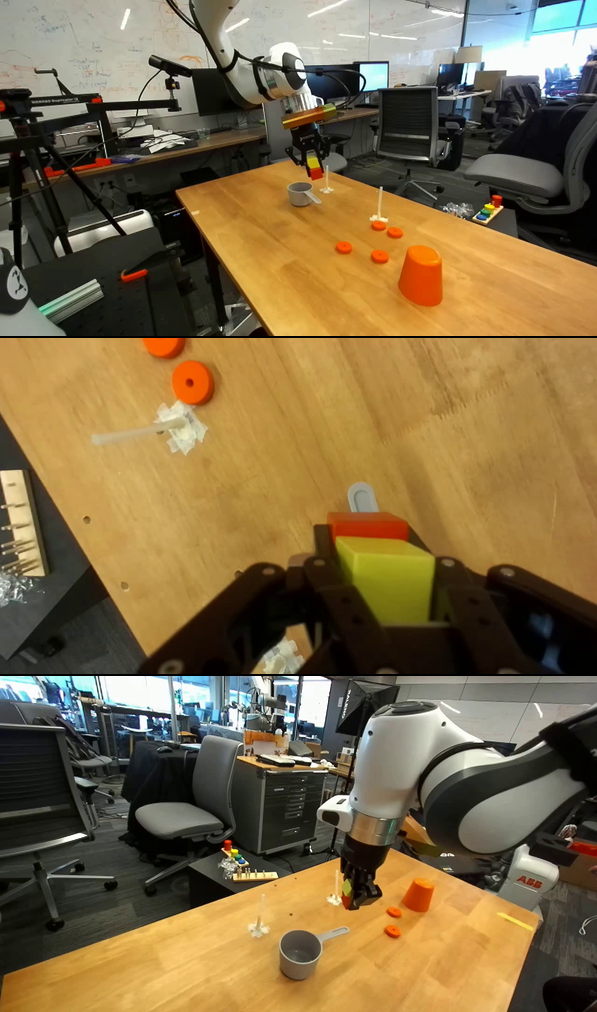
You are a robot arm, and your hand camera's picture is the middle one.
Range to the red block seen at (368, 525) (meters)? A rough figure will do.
approximately 0.15 meters
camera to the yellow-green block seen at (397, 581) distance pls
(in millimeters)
approximately 117 millimeters
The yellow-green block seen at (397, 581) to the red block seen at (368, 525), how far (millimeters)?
approximately 39 millimeters
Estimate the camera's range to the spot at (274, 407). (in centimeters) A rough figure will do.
approximately 30 centimeters
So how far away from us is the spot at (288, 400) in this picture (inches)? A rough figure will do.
approximately 12 inches
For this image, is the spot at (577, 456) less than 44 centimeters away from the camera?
yes
